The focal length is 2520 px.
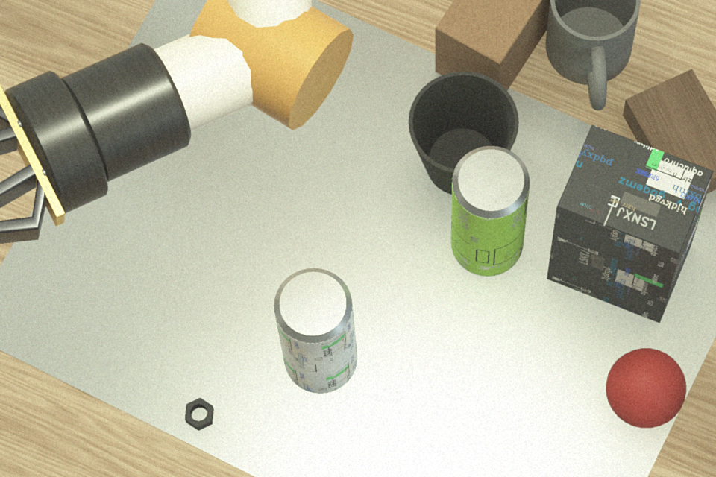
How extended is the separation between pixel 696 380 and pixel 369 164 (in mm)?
288

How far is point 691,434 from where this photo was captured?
179.6 cm

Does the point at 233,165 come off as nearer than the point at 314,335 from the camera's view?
No

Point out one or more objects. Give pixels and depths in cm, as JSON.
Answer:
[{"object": "block", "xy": [676, 121], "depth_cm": 184.1}, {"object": "nut", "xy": [193, 407], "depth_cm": 180.4}]

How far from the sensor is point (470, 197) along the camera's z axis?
1.716 m

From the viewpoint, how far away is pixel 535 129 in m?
1.875

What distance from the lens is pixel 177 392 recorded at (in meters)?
1.816

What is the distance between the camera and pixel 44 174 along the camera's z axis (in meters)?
1.515

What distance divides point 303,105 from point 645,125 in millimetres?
374

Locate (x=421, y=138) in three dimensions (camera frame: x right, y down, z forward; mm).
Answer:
(46, -73, 1833)

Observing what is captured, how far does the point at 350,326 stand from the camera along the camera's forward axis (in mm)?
1713

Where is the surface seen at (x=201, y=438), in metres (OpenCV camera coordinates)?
(-0.112, 0.143, 1.804)

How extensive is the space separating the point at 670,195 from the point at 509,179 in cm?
11.1

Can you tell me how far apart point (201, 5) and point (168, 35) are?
1.36 inches

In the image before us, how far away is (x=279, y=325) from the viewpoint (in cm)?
169.5

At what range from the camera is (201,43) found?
1.537 m

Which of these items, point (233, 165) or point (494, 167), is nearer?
point (494, 167)
